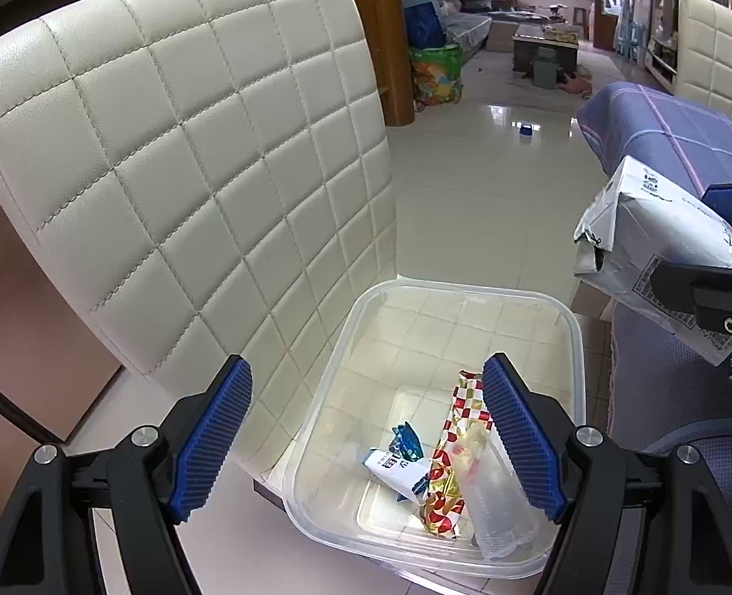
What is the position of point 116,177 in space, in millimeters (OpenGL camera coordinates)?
(-152, 69, -183)

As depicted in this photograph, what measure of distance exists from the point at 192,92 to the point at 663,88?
179.90 inches

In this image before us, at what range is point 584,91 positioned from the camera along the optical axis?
7.809 feet

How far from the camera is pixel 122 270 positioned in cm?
19.9

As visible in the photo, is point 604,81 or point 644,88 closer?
point 644,88

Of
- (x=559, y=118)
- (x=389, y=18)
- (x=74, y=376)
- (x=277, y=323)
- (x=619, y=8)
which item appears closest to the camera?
(x=277, y=323)

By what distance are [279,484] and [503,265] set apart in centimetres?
108.0

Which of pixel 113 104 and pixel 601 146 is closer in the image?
pixel 113 104

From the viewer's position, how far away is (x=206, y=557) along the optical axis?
70.6cm

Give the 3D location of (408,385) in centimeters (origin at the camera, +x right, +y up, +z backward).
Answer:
(5.5, -11.6, -48.5)

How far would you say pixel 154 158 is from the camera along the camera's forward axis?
0.205 meters

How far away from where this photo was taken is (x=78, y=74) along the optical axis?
0.141m

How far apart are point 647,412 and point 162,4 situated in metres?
0.406

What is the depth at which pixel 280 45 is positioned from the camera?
0.887 ft

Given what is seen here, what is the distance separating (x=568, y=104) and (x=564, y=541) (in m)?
3.005

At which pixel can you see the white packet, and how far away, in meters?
(392,467), 0.366 meters

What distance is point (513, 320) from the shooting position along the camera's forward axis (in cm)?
38.2

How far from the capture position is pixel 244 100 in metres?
0.261
